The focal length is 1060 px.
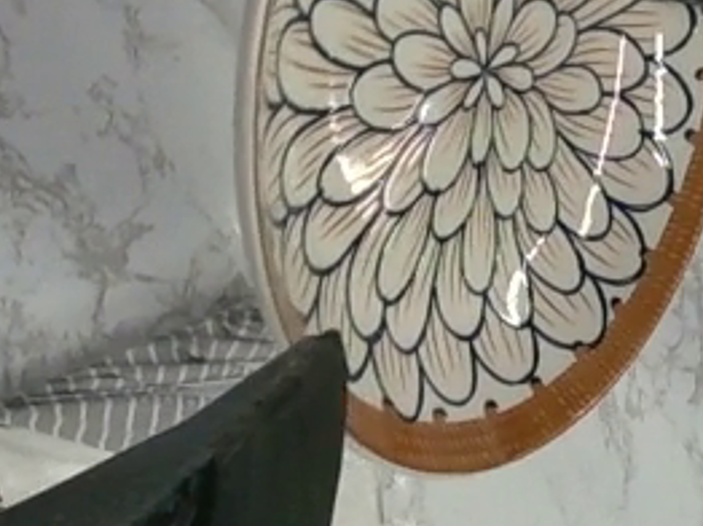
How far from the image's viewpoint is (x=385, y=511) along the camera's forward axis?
44.3 centimetres

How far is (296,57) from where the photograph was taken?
220 mm

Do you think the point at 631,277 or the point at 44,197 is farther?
the point at 44,197

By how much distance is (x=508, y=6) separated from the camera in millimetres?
277

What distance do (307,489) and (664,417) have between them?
490mm

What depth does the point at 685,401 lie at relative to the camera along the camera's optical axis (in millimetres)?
594

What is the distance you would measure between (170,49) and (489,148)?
18.2 cm

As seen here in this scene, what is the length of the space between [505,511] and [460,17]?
0.959 ft

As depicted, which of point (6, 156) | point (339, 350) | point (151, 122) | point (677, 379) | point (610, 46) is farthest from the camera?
point (677, 379)

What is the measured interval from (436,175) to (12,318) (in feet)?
0.553

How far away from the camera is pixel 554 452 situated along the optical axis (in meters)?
0.518

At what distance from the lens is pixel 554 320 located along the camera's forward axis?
305mm

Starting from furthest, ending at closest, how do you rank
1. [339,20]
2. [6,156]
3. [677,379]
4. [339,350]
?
1. [677,379]
2. [6,156]
3. [339,20]
4. [339,350]

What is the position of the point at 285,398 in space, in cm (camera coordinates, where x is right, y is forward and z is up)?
(-0.7, 11.8, -1.5)

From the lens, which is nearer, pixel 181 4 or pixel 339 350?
pixel 339 350

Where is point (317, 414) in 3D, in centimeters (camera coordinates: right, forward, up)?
(-0.4, 13.2, -1.8)

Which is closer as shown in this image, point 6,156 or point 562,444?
point 6,156

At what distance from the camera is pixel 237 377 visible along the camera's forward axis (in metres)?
0.391

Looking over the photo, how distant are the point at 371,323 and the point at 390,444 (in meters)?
0.029

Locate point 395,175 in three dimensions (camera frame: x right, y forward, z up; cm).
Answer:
(1.1, 26.2, 2.2)

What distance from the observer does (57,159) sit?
391mm

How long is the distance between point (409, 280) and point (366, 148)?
0.121ft

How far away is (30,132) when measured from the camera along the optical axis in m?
0.386
